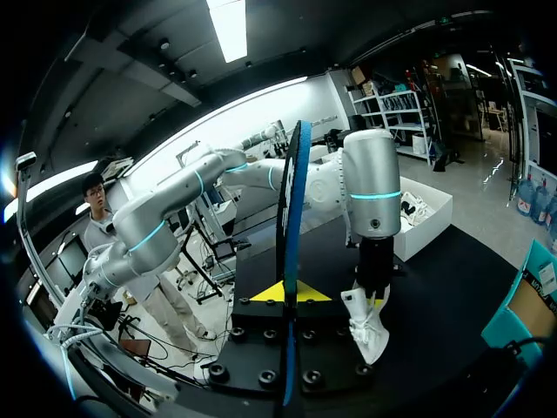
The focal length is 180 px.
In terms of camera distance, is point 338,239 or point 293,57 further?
point 293,57

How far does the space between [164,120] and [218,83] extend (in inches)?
68.75

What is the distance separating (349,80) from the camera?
389.6cm

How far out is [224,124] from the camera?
3.958 m

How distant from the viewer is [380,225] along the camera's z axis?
11.20 inches

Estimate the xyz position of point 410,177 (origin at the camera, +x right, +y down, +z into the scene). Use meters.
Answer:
(2.007, -0.627, 2.580)

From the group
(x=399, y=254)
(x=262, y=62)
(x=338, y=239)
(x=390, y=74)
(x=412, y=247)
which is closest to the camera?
(x=412, y=247)

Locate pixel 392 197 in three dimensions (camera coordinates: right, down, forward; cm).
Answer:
(16.5, -2.8, 26.8)

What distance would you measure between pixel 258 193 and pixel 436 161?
2.958 metres

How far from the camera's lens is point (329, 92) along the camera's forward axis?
406.1cm

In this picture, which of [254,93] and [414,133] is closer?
[414,133]

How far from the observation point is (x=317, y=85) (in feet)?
13.038

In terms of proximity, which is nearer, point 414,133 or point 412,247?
point 412,247

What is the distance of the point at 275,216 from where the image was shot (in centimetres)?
132.6

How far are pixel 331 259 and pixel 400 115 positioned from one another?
416.8 cm

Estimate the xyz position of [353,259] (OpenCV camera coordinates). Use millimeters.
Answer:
(245, 177, 679)

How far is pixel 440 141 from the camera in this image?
7.517 feet

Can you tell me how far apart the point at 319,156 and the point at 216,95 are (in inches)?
134.75

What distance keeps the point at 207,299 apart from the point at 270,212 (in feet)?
4.774

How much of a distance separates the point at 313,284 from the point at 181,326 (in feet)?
4.296

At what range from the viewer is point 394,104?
2.733 m

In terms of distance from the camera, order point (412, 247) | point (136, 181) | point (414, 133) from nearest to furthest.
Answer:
point (412, 247) → point (414, 133) → point (136, 181)

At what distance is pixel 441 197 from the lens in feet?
1.809
